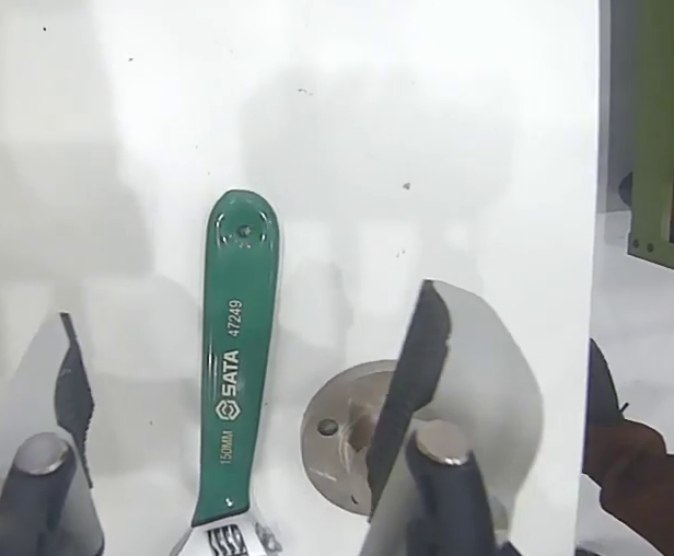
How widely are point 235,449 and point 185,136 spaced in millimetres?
100

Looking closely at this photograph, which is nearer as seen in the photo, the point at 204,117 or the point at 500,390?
the point at 500,390

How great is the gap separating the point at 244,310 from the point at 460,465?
0.299 ft

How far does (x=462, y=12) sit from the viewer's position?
14.7 centimetres

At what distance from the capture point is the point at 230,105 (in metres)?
0.148

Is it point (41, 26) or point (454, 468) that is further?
point (41, 26)

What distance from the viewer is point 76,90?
0.142m

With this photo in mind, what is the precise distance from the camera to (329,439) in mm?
168

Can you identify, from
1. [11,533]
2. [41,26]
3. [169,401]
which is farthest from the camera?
[169,401]

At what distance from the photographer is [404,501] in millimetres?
81

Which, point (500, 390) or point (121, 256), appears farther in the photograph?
point (121, 256)

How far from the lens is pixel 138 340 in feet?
0.534

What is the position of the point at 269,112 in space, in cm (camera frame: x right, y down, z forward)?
(-2.0, -4.6, 14.9)

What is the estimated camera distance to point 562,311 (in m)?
0.173

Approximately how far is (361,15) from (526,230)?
0.076 m

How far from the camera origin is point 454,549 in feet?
0.233

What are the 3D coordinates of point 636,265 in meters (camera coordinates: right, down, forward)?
(0.442, -0.017, 0.850)

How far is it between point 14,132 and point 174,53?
5.2 centimetres

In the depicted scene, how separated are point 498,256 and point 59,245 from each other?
0.134 metres

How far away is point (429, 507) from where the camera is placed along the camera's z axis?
0.252ft

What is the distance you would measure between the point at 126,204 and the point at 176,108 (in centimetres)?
3.1

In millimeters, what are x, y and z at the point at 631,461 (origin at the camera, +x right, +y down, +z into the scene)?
(395, 248, 742)

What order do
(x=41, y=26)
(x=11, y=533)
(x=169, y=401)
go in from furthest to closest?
(x=169, y=401), (x=41, y=26), (x=11, y=533)
